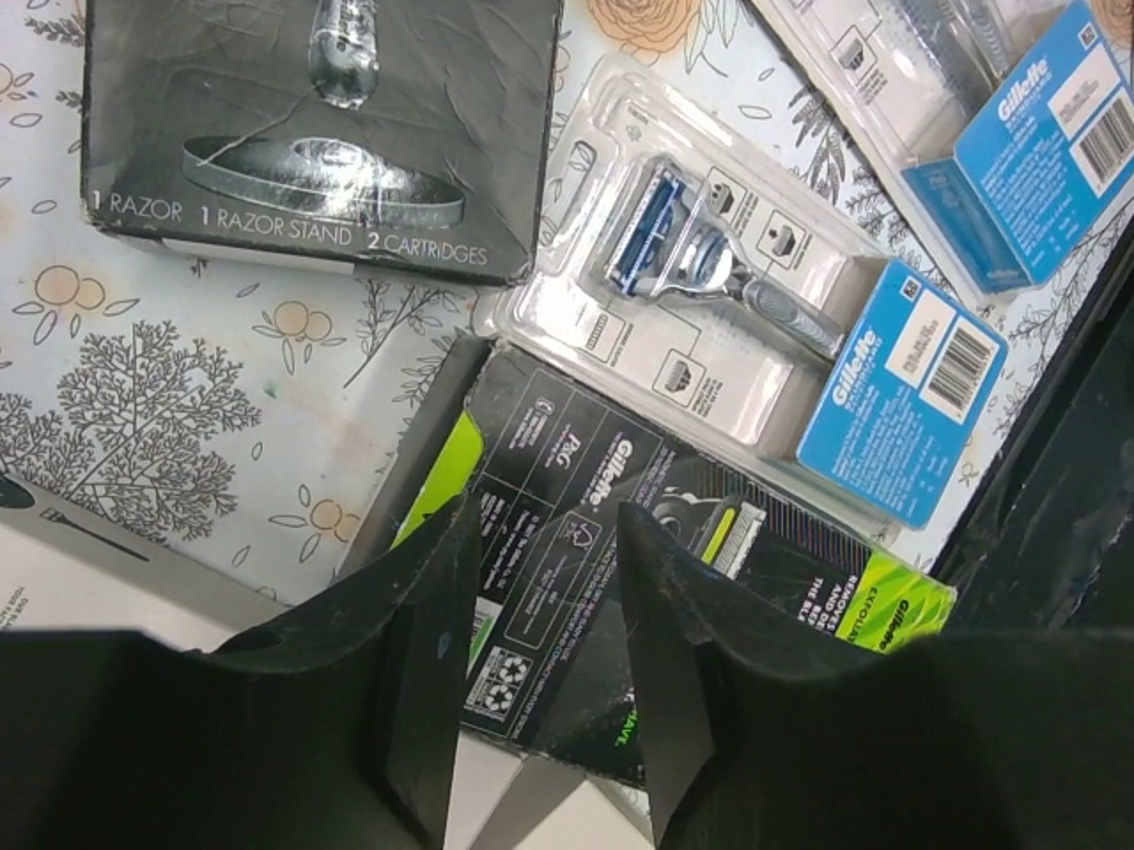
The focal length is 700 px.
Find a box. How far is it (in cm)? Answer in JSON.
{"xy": [328, 133], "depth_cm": 15.1}
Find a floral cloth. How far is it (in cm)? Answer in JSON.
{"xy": [218, 406], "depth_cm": 20.2}
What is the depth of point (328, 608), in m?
0.09
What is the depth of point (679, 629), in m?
0.08
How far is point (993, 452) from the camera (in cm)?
29.8
